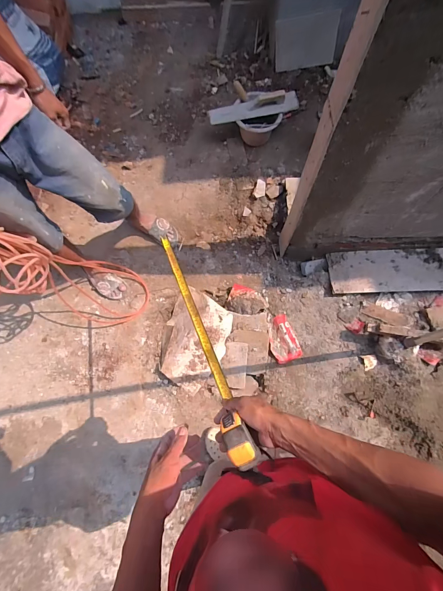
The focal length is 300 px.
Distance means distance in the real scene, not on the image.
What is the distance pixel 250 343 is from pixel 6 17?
1.80 meters

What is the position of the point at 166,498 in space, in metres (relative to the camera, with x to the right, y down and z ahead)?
(-0.087, 0.322, 0.472)

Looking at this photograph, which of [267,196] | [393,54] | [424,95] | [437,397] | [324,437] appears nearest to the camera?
[324,437]

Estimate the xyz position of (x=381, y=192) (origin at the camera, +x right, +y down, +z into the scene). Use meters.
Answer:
(0.607, -0.390, 1.131)

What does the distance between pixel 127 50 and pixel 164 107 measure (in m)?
0.46

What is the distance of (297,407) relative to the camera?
1281mm

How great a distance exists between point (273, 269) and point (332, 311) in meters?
0.34

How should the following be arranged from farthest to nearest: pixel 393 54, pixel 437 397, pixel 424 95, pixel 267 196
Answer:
pixel 267 196
pixel 437 397
pixel 424 95
pixel 393 54

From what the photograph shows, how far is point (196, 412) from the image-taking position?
127.1 centimetres

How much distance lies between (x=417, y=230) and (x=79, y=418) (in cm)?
167.5

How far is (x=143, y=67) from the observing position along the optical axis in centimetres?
172.4

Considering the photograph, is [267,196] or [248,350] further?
[267,196]

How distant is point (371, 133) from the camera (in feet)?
2.84

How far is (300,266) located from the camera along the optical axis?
1.53 meters

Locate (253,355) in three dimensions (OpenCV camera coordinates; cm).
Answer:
(14.7, 27.2, 134.9)

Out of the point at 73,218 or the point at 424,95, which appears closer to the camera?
the point at 424,95

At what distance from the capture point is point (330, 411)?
1.25 meters

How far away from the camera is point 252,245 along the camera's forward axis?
59.74 inches

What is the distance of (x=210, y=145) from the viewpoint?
1.54 meters

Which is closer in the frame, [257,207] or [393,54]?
[393,54]

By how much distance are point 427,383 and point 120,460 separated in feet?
4.26

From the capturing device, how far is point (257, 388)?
1324mm

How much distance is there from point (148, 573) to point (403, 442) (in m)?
1.13
